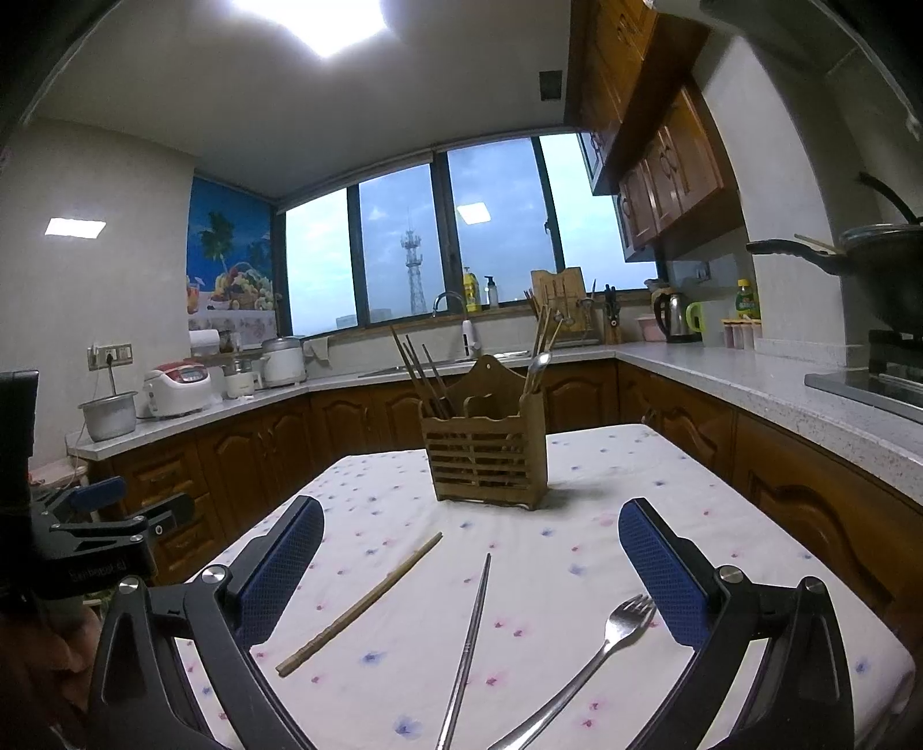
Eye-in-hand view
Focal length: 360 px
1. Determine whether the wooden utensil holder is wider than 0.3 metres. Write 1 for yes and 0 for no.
0
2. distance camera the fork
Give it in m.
0.195 metres.
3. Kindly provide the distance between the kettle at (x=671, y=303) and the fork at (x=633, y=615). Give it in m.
1.464 metres.
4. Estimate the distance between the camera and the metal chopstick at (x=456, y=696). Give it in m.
0.158 metres.
